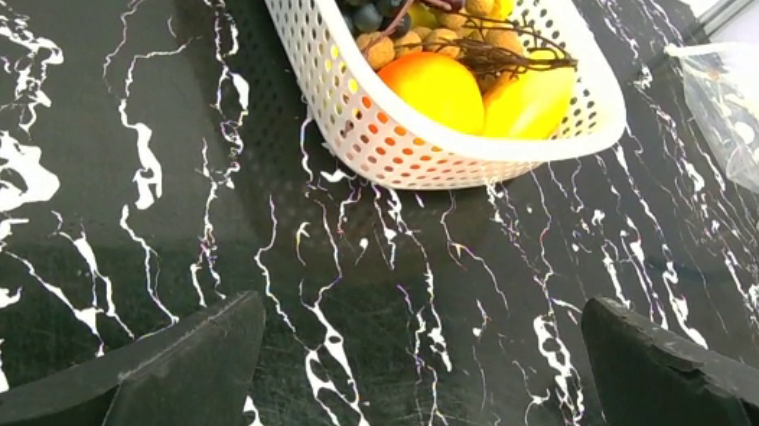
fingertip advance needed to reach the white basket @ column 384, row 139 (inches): 6.3
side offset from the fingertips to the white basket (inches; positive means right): -0.9
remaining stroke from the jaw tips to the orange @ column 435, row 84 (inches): 7.8
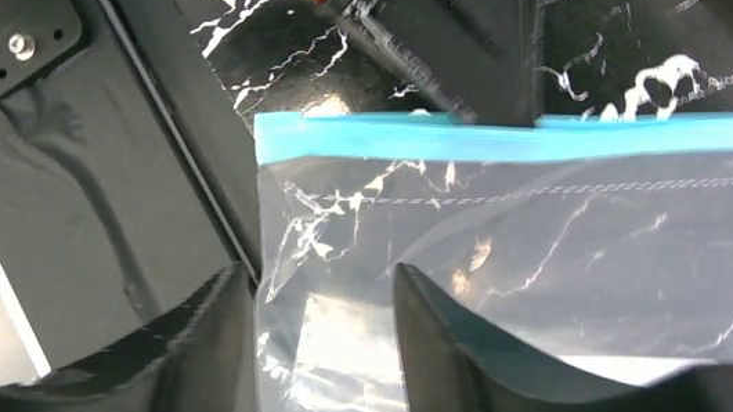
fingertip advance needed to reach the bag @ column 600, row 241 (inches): 2.8
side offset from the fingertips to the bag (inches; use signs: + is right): 5.3
